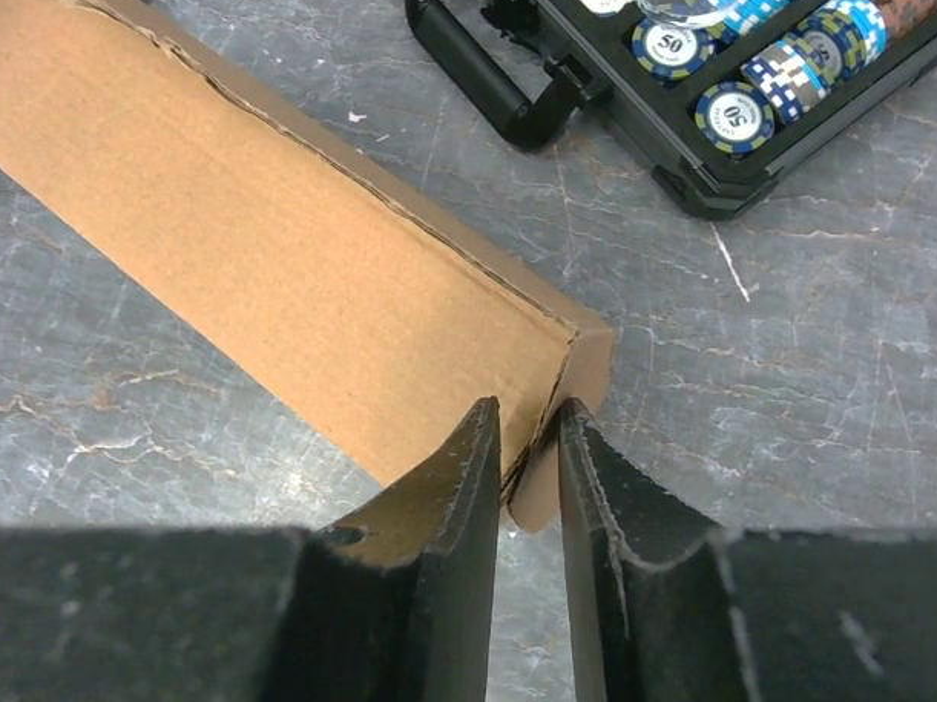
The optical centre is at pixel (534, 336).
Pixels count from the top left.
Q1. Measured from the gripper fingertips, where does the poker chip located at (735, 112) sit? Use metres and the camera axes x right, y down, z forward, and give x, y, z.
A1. [0.104, -0.131, 0.187]

